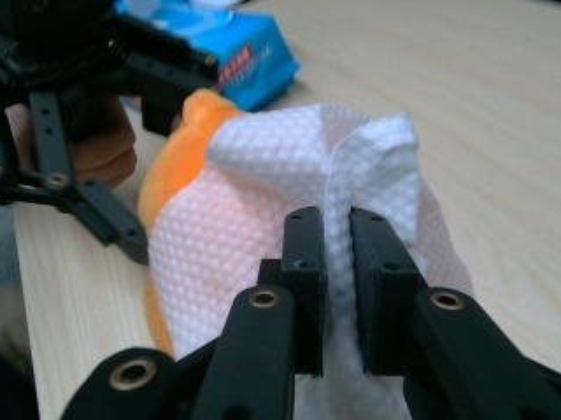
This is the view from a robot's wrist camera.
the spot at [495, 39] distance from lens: 39.4 cm
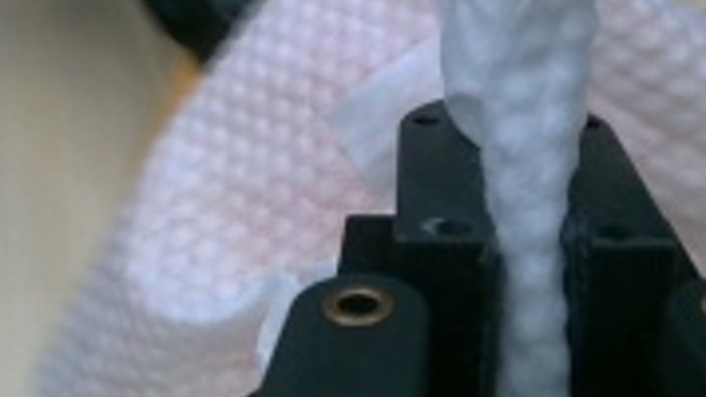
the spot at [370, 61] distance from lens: 10.7 cm
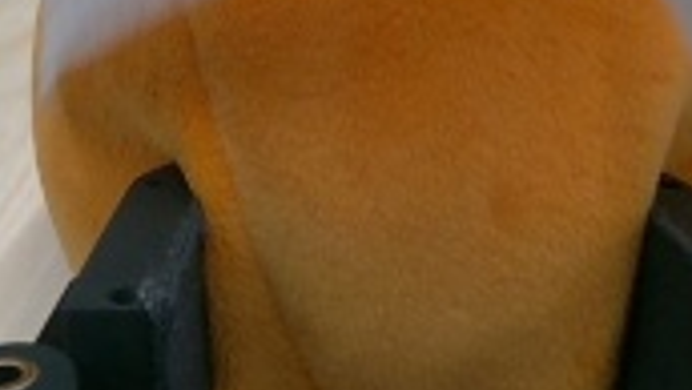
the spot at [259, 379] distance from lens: 9.1 cm
